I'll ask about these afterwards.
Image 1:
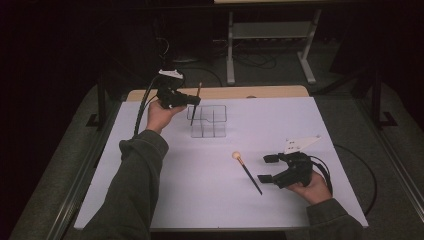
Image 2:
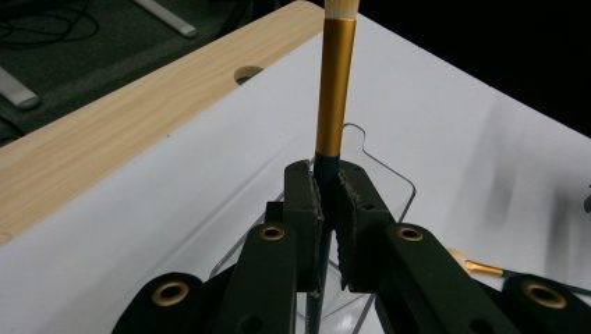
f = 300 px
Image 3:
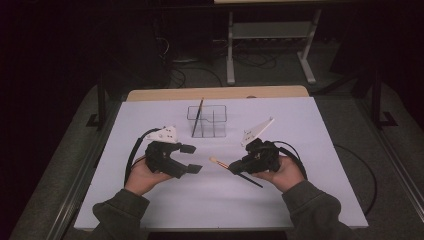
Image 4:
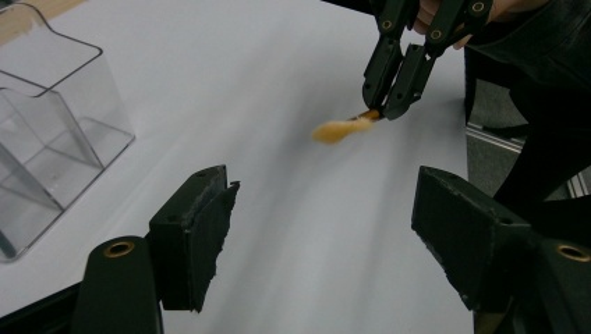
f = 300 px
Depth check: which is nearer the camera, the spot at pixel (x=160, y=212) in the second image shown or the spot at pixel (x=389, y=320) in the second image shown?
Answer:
The spot at pixel (x=389, y=320) in the second image shown.
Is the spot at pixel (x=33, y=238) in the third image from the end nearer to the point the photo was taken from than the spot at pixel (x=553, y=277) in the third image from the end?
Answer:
Yep.
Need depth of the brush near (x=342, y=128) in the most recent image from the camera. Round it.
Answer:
~14 cm.
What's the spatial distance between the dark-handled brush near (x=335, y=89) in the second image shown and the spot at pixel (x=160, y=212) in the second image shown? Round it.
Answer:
~20 cm.
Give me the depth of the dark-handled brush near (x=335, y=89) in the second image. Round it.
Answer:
~9 cm.
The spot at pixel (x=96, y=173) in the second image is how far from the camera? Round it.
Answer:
~27 cm.
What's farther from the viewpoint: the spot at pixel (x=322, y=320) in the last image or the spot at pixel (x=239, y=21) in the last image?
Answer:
The spot at pixel (x=239, y=21) in the last image.
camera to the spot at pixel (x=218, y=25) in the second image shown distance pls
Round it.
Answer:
~154 cm.
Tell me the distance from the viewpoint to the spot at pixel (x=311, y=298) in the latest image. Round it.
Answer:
~21 cm.
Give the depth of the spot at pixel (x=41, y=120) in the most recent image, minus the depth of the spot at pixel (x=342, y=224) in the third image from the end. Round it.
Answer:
9 cm.
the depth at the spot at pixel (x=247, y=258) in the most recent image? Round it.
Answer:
~22 cm.
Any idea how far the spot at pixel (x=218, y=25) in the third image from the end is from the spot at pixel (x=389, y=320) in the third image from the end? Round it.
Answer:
~170 cm.
